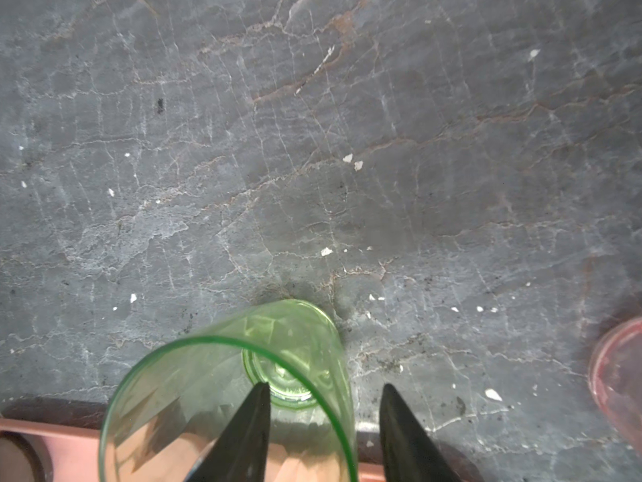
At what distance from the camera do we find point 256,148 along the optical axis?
17.0cm

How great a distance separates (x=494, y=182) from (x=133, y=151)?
8.92 inches

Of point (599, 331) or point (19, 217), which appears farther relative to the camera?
point (19, 217)

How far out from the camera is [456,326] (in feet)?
0.508

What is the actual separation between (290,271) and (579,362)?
0.168 metres

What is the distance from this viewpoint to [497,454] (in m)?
0.154

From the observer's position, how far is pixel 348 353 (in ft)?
0.542

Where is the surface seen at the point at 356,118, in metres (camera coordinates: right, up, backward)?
(0.021, 0.068, -0.160)

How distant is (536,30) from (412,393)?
0.201 metres

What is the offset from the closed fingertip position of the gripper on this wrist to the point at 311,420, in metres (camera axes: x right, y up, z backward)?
(-0.006, -0.055, -0.075)

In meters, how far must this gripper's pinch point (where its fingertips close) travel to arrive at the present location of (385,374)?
0.082

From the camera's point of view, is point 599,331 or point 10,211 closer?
point 599,331

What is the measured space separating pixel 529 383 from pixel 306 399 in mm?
129

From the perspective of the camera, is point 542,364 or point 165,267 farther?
point 165,267

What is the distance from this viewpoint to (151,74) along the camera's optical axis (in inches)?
7.04

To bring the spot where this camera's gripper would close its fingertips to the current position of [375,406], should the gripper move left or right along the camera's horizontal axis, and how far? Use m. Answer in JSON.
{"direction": "right", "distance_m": 0.033}

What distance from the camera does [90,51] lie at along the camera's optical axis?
7.29 inches

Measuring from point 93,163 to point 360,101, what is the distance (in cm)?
18.4

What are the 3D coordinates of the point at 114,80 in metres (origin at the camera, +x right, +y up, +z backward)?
(-0.139, 0.101, -0.183)

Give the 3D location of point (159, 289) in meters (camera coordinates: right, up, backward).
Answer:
(-0.109, -0.031, -0.184)

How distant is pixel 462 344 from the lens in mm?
155

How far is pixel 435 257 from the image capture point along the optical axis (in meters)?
0.155

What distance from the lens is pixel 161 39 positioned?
17.7 cm

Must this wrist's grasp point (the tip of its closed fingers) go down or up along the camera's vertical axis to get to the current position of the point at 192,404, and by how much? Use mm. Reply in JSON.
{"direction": "down", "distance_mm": 19}

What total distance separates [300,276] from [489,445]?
5.64 inches
